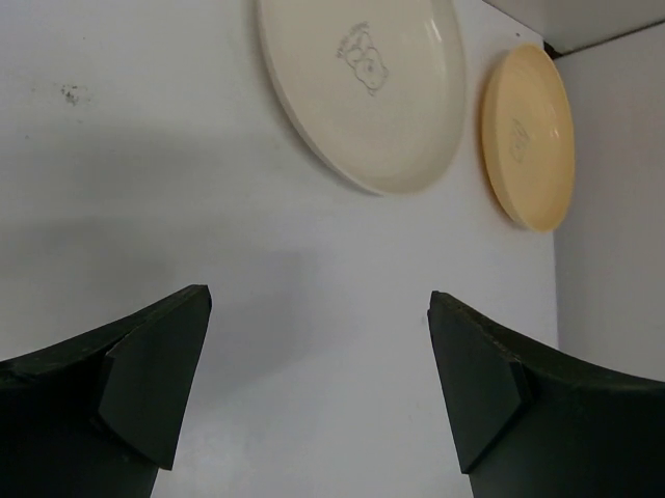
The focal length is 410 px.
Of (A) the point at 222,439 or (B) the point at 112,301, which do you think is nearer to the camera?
(B) the point at 112,301

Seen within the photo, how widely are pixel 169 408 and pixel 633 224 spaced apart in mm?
576

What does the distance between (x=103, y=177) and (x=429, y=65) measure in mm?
267

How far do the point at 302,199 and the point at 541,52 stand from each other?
35.7cm

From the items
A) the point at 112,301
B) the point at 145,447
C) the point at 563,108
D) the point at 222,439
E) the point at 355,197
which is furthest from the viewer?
the point at 563,108

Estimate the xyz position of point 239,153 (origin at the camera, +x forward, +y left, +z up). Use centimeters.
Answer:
(22.4, 5.1, 5.5)

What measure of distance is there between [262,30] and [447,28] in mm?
187

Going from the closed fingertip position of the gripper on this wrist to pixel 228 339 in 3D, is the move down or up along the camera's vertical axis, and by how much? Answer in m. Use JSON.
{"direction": "down", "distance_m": 0.030}

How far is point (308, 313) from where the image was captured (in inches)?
10.01

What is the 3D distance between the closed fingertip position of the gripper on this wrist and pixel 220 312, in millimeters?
86

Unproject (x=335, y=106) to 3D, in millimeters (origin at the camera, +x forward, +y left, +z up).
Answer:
(269, -2, 97)

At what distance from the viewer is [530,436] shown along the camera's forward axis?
0.072 m

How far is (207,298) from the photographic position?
5.92 inches

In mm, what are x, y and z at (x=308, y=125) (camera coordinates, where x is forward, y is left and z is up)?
(244, 15, 77)

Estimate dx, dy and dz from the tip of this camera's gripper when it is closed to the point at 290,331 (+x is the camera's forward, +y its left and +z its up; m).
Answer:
(0.096, 0.019, -0.031)

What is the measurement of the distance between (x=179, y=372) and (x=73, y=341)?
0.123 feet

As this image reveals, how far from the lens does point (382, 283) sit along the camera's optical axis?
301 millimetres

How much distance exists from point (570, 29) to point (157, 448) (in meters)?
0.597

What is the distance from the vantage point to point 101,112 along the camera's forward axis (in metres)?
0.179

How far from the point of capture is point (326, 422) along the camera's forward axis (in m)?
0.263

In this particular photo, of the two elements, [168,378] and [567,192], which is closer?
[168,378]

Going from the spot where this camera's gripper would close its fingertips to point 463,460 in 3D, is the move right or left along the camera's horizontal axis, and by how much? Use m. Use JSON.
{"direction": "right", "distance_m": 0.041}

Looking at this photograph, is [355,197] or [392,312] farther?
[392,312]

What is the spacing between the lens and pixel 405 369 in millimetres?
318

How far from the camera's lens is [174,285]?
0.654ft

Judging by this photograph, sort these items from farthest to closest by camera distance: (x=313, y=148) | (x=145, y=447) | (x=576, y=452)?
(x=313, y=148) → (x=145, y=447) → (x=576, y=452)

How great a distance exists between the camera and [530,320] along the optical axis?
1.547ft
